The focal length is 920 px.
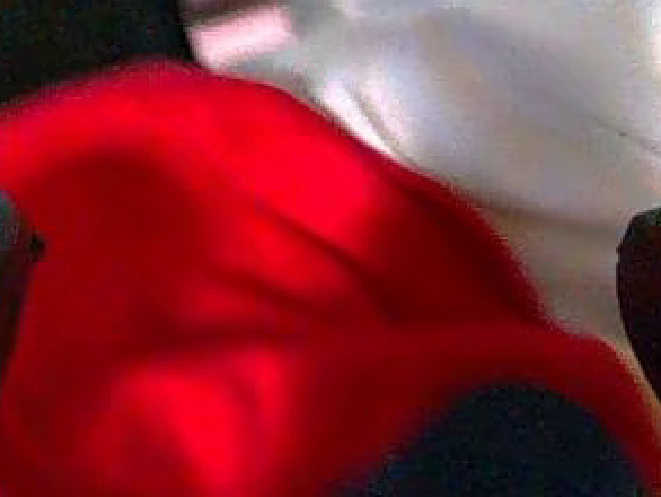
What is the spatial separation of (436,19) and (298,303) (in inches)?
2.61

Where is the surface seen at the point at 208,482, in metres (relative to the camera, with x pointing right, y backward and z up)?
(-0.018, -0.133, -0.033)

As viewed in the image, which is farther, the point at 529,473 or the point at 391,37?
the point at 391,37

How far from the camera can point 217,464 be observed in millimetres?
134

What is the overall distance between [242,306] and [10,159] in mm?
46

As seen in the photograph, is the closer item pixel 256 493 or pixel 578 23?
pixel 256 493

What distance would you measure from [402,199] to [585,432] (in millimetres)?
51

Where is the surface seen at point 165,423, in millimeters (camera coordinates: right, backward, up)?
(-25, -136, -25)

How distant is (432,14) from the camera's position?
17.9 cm

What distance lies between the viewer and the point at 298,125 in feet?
0.534

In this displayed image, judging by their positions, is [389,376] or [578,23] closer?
[389,376]

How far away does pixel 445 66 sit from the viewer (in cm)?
17.7

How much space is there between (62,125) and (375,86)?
61 mm

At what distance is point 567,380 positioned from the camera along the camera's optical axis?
141mm

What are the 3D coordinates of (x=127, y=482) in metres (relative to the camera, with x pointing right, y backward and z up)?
(-0.029, -0.133, -0.033)

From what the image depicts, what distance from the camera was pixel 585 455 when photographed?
0.434 ft

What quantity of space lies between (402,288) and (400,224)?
1.2 cm

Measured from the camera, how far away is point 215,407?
0.452 ft

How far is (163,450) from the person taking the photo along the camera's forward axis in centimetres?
13.5

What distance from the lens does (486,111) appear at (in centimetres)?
17.6

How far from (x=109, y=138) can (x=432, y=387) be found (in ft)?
0.219
